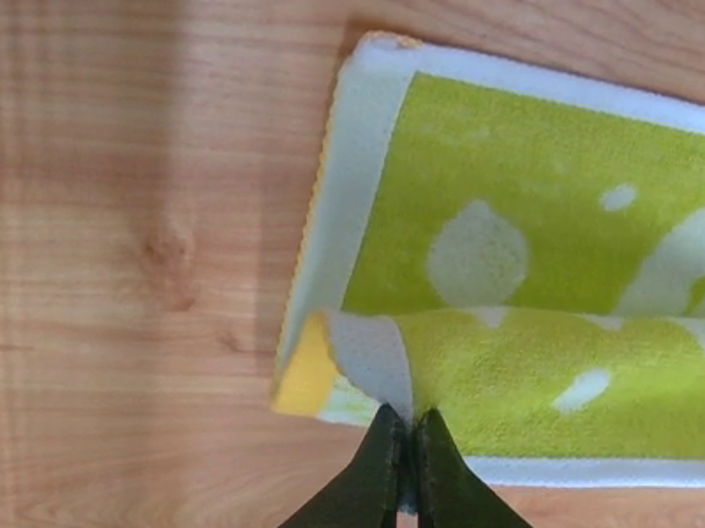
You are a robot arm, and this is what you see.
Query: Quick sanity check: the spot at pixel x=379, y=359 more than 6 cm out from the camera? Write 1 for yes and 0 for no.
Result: 1
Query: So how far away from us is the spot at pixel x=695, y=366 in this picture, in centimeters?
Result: 17.9 cm
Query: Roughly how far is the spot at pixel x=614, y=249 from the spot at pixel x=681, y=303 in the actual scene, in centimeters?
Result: 3.4 cm
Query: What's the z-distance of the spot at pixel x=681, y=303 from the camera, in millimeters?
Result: 206 mm
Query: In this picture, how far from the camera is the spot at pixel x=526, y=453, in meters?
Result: 0.164 m
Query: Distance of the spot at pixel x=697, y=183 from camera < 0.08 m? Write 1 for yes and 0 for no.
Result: 0
